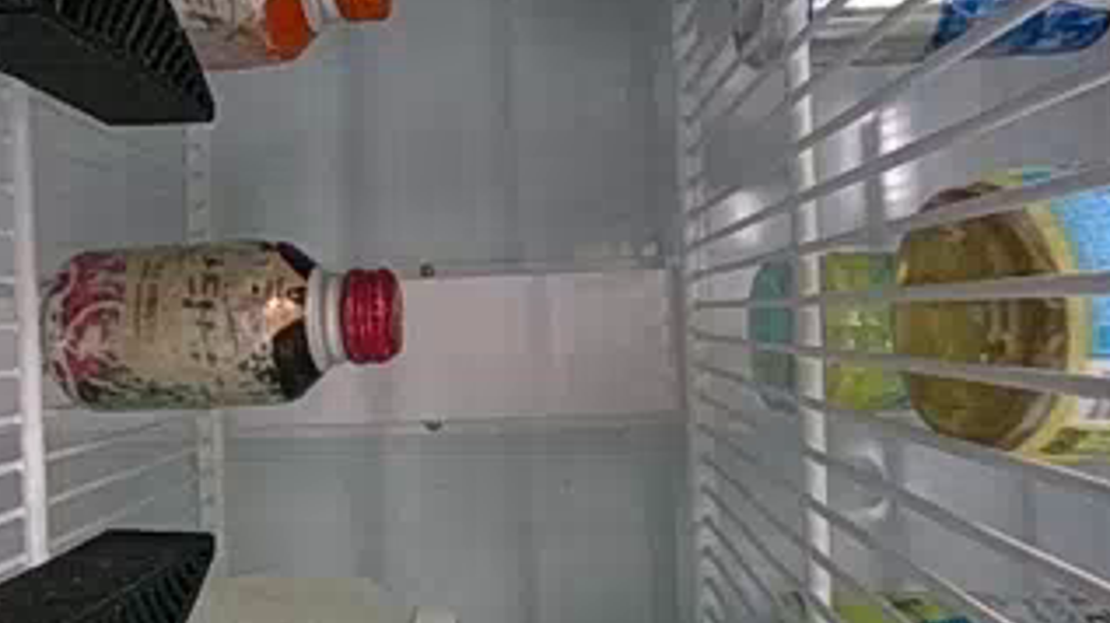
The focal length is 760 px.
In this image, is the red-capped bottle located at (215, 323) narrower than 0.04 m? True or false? False
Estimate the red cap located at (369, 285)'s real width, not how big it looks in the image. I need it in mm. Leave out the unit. 23
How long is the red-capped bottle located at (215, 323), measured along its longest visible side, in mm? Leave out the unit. 132
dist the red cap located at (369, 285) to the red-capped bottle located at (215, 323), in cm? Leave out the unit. 5.8
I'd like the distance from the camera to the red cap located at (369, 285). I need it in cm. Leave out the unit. 29.1
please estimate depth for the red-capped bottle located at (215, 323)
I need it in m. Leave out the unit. 0.276
